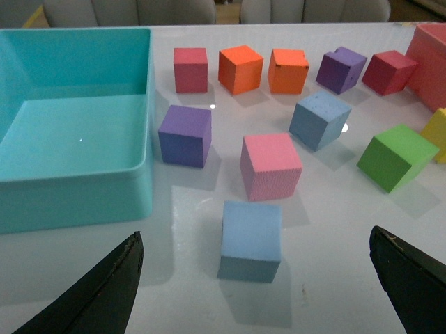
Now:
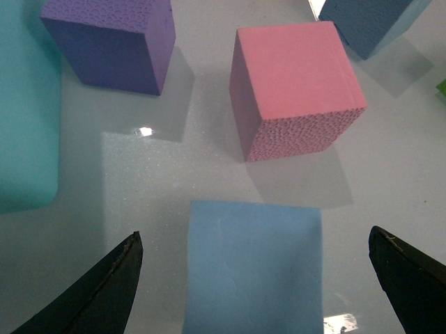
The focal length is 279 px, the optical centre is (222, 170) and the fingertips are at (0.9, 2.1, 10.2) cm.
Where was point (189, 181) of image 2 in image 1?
[218, 210]
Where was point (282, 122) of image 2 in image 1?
[264, 174]
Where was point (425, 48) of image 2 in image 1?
[351, 146]
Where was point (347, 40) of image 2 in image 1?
[304, 142]
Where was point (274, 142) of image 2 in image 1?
[262, 186]
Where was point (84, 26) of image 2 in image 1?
[176, 135]
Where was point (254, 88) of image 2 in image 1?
[251, 159]
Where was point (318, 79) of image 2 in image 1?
[280, 156]
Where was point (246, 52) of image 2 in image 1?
[247, 145]
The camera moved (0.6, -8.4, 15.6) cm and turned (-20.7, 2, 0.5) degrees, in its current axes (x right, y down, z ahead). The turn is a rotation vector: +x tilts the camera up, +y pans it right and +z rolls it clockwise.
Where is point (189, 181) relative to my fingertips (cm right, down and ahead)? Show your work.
Match in image 1: (218, 210)
Lens distortion: small
With the camera's turn undone = (218, 210) rotated by (20.7, -2, -0.5) degrees = (208, 108)
Disparity in y = 108 − 181 = -73 px
Pixels from centre = 108 − 170 = -62 px
Depth = (focal length × move down − pixels from centre × move ahead) ÷ disparity = (279 × (-8.4) − (-62) × 15.6) ÷ (-73) = (-2343.6 − (-967.2)) ÷ (-73) = -1376.4 ÷ (-73) = 18.9 cm
Right of the camera = (x − centre x) × depth ÷ focal length = (189 − 222) × 18.9 ÷ 279 = -2.2 cm
Down from the camera = (y − centre y) × depth ÷ focal length = (181 − 170) × 18.9 ÷ 279 = 0.7 cm
Offset = (right, down, depth) − fingertips = (-2.2, 0.7, 18.9) − (0.9, 2.1, 10.2) = (-3.1, -1.4, 8.7) cm
Would the fingertips close on that exact spot? no
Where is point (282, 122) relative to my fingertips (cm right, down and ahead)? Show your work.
Match in image 1: (264, 174)
Lens distortion: small
With the camera's turn undone = (264, 174) rotated by (20.7, -2, -0.5) degrees = (256, 69)
Disparity in y = 69 − 122 = -53 px
Pixels from centre = 69 − 170 = -101 px
Depth = (focal length × move down − pixels from centre × move ahead) ÷ disparity = (279 × (-8.4) − (-101) × 15.6) ÷ (-53) = (-2343.6 − (-1575.6)) ÷ (-53) = -768 ÷ (-53) = 14.5 cm
Right of the camera = (x − centre x) × depth ÷ focal length = (282 − 222) × 14.5 ÷ 279 = 3.1 cm
Down from the camera = (y − centre y) × depth ÷ focal length = (122 − 170) × 14.5 ÷ 279 = -2.5 cm
Offset = (right, down, depth) − fingertips = (3.1, -2.5, 14.5) − (0.9, 2.1, 10.2) = (2.2, -4.6, 4.3) cm
Would the fingertips close on that exact spot? no
